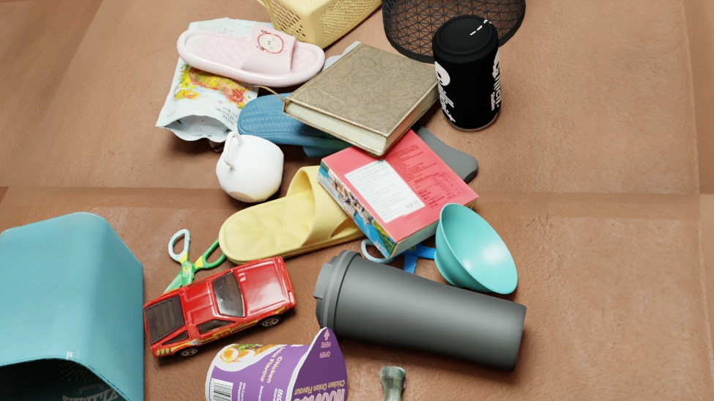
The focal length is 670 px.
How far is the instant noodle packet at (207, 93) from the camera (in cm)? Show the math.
Edge pixels: (235, 19), (193, 141)
Physical size across the line of sight ≈ 20.0 cm
Size in the image = √((235 − 193)² + (141 − 19)²) = 129 px
Depth = focal length × physical size / size in the image = 670 × 20.0 / 129 = 103.9 cm
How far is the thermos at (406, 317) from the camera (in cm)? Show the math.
Edge pixels: (315, 285), (519, 349)
Physical size across the line of sight ≈ 23.6 cm
Size in the image = √((519 − 315)² + (349 − 285)²) = 214 px
Depth = focal length × physical size / size in the image = 670 × 23.6 / 214 = 73.9 cm
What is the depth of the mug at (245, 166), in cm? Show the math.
Edge pixels: (249, 135), (249, 203)
Physical size across the line of sight ≈ 9.2 cm
Size in the image = 203 − 135 = 68 px
Depth = focal length × physical size / size in the image = 670 × 9.2 / 68 = 90.6 cm
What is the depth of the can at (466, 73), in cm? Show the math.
Edge pixels: (464, 15), (469, 131)
Physical size across the line of sight ≈ 15.1 cm
Size in the image = √((469 − 464)² + (131 − 15)²) = 116 px
Depth = focal length × physical size / size in the image = 670 × 15.1 / 116 = 87.2 cm
